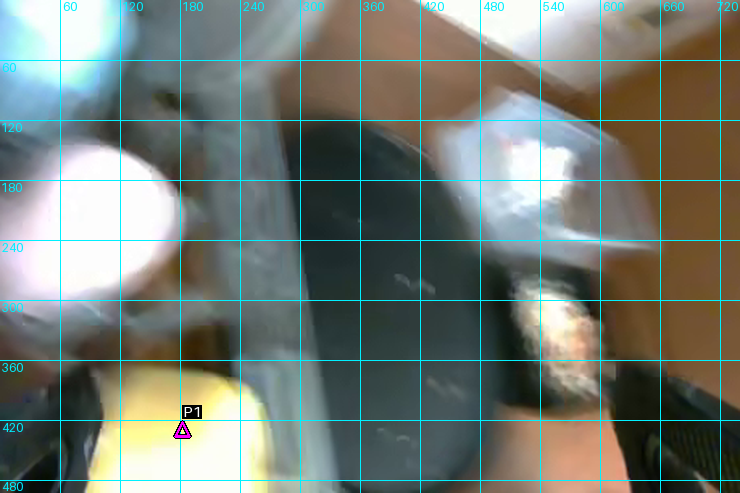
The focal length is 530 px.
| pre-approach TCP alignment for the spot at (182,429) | 9.1 cm to the left, then 15.4 cm down |
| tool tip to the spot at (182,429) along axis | 12.2 cm |
